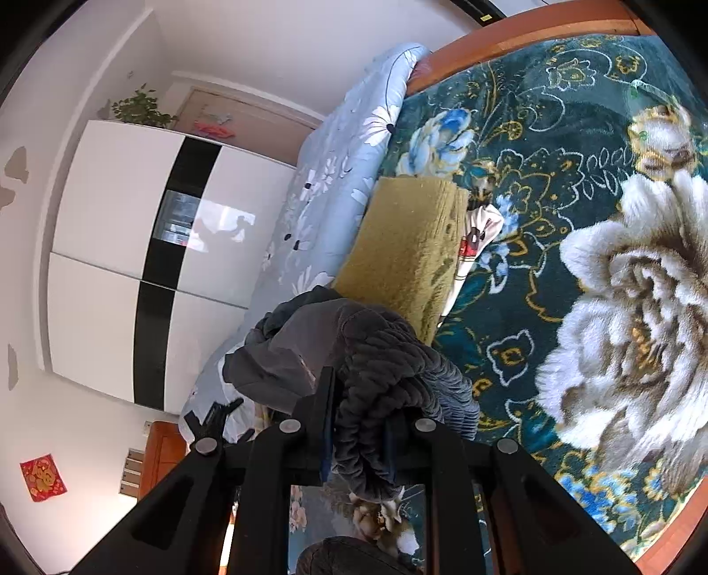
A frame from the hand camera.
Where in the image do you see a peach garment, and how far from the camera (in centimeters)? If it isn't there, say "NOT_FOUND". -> NOT_FOUND
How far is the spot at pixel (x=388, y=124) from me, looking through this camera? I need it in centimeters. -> ~54 centimetres
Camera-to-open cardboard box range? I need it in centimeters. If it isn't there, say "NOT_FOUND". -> NOT_FOUND
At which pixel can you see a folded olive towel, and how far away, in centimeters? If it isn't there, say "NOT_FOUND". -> (x=407, y=247), 31 centimetres
